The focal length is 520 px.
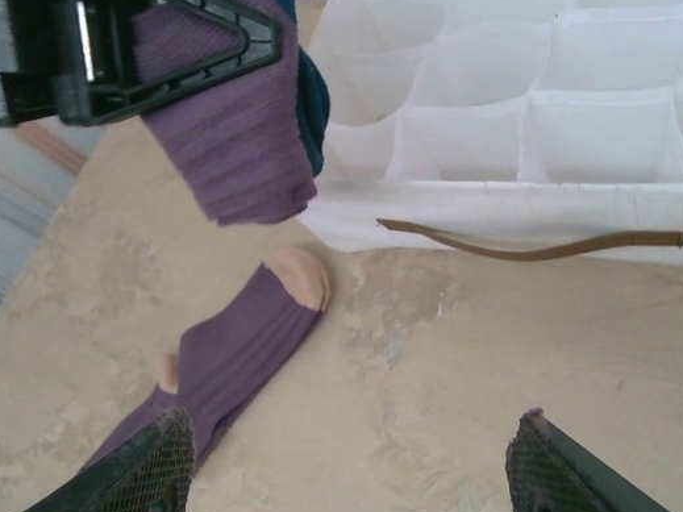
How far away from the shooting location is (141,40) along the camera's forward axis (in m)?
0.202

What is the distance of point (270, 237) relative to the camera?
0.469 m

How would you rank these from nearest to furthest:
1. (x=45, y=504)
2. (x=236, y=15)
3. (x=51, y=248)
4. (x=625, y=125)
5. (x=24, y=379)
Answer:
(x=45, y=504) → (x=236, y=15) → (x=625, y=125) → (x=24, y=379) → (x=51, y=248)

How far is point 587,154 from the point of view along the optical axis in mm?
280

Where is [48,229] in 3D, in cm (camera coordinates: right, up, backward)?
(-38.2, 3.4, -67.8)

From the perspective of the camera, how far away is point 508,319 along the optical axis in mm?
329

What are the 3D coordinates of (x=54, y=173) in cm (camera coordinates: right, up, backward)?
(-40.9, 11.8, -74.2)

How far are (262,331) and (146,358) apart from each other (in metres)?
0.139

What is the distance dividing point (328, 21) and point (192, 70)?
0.767 ft

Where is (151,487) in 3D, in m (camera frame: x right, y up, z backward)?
(-0.030, -0.036, -0.081)

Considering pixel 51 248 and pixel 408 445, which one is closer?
pixel 408 445

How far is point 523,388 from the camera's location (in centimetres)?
30.5

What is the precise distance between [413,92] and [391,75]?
4.7cm

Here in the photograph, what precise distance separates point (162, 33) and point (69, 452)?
0.409 meters

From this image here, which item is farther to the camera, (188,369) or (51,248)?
(51,248)

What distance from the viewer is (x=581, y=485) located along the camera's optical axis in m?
0.071

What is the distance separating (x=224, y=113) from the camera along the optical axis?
0.213m

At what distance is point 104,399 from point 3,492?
5.16 inches

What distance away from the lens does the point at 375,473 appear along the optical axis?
32.2 centimetres

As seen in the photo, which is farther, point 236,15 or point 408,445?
point 408,445

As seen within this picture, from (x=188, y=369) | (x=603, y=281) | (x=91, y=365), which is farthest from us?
(x=91, y=365)

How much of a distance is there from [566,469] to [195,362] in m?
0.372

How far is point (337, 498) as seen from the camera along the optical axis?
326 mm
